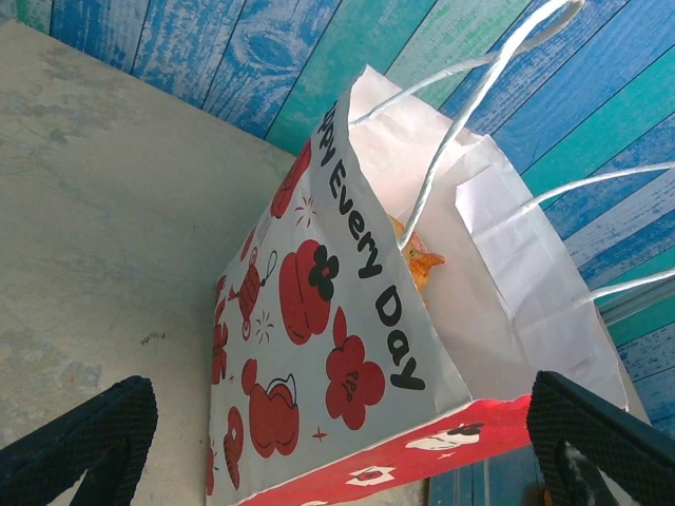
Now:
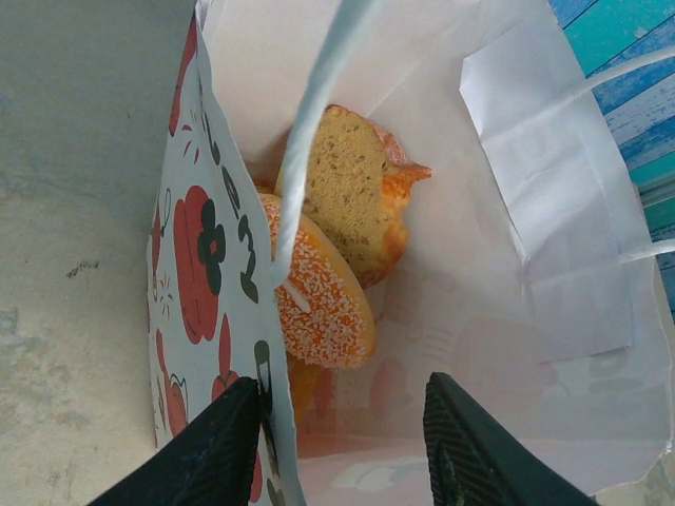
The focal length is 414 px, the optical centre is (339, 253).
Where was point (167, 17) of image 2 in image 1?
[224, 159]
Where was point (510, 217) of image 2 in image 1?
[497, 286]
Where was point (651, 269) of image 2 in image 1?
[593, 308]
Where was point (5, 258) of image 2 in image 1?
[96, 325]
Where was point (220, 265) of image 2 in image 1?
[333, 279]
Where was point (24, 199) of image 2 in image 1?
[114, 281]
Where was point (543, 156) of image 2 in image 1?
[514, 245]
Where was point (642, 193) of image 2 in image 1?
[601, 309]
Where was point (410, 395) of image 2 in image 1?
hidden
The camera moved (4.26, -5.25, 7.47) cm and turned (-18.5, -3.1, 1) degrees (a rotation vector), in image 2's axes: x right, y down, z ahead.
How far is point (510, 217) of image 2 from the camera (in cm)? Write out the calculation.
In image 1: (497, 286)
Lens distortion: small
With the camera's turn undone = (497, 286) rotated by (18.5, 3.1, -1) degrees = (528, 146)
Disparity in y = 146 - 217 = -71 px
Pixels from centre = 146 - 253 = -107 px
Depth = (focal length * move down - pixels from centre * move ahead) / disparity = (414 * (-5.25) - (-107) * 7.47) / (-71) = (-2173.5 - (-799.29)) / (-71) = -1374.21 / (-71) = 19.4 cm
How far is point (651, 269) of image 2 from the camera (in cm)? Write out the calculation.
In image 1: (593, 308)
Lens distortion: small
With the camera's turn undone = (593, 308) rotated by (18.5, 3.1, -1) degrees = (628, 168)
Disparity in y = 168 - 269 = -101 px
Pixels from centre = 168 - 253 = -85 px
Depth = (focal length * move down - pixels from centre * move ahead) / disparity = (414 * (-5.25) - (-85) * 7.47) / (-101) = (-2173.5 - (-634.95)) / (-101) = -1538.55 / (-101) = 15.2 cm
